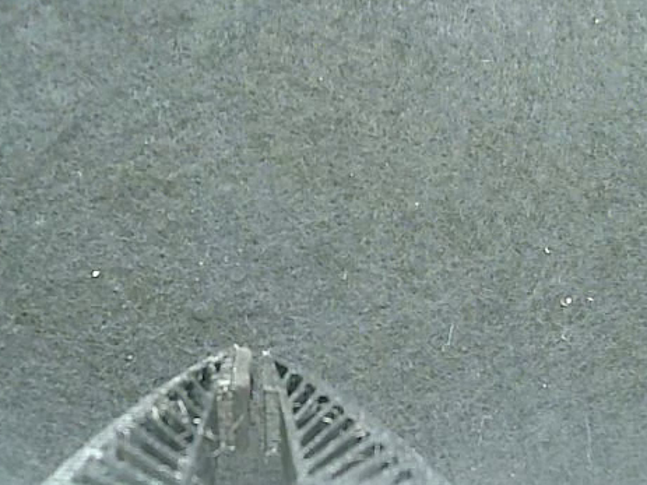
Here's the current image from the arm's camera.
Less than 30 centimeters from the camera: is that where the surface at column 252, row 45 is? Yes
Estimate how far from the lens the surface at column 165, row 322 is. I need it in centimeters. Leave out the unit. 14.4
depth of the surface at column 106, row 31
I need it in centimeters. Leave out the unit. 15.2
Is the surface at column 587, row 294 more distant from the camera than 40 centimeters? No
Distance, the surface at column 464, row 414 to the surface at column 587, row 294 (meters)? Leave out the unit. 0.042
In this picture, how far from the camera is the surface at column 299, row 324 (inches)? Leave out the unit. 5.7
